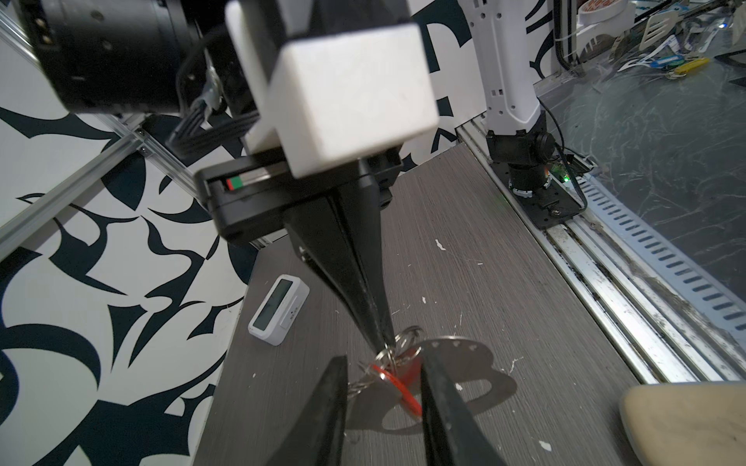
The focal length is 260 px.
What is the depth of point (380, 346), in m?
0.12
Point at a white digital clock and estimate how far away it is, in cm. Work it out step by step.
Location: (278, 309)
Edges: (263, 299), (295, 316)
Apparent span = √((295 - 263)² + (316 - 299)²) = 36 px
True span ≈ 8.4 cm
Distance from the camera = focal length × true span / apparent span = 260 × 8.4 / 36 = 60.7 cm
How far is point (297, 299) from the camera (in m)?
0.58
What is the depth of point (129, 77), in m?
0.12
